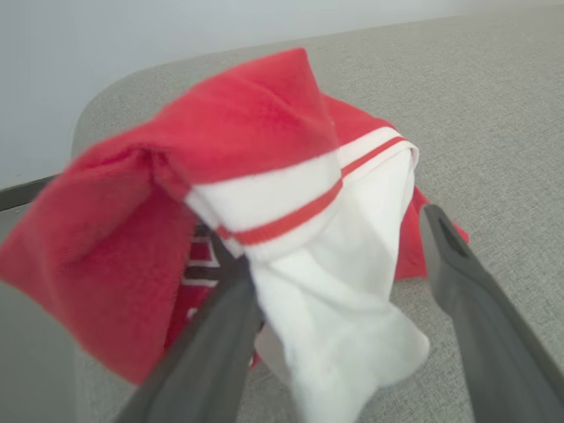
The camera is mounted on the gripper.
lens-to-spot at pixel (398, 82) distance	32.1 cm.
lens-to-spot at pixel (185, 83) distance	35.3 cm.
lens-to-spot at pixel (486, 0) distance	71.9 cm.
lens-to-spot at pixel (425, 53) distance	35.8 cm.
lens-to-spot at pixel (428, 325) distance	17.0 cm.
lens-to-spot at pixel (425, 404) distance	14.7 cm.
